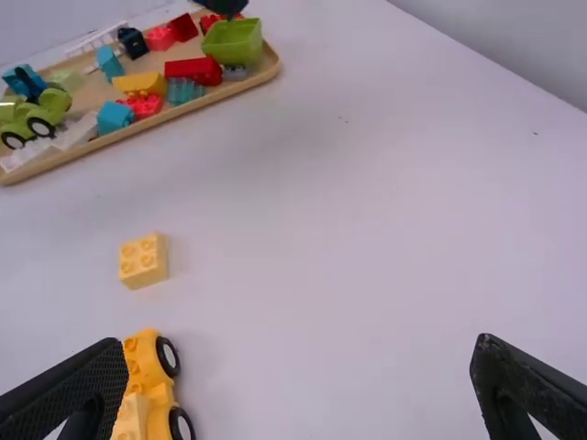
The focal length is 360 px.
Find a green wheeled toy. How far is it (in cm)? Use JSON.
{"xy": [40, 117], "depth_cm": 41.2}
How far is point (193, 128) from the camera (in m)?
0.412
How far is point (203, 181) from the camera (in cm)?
35.3
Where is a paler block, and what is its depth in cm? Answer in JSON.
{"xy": [131, 420], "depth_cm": 18.9}
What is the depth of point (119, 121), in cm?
40.6
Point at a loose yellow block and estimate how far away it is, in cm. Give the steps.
Location: (142, 260)
Edge pixels: (143, 236), (143, 287)
Size in the image = 287 − 236 = 51 px
Physical size ≈ 4.0 cm
Depth = focal length × physical size ÷ size in the image = 360 × 4.0 ÷ 51 = 28.2 cm
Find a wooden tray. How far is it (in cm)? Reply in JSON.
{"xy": [273, 68], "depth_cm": 43.7}
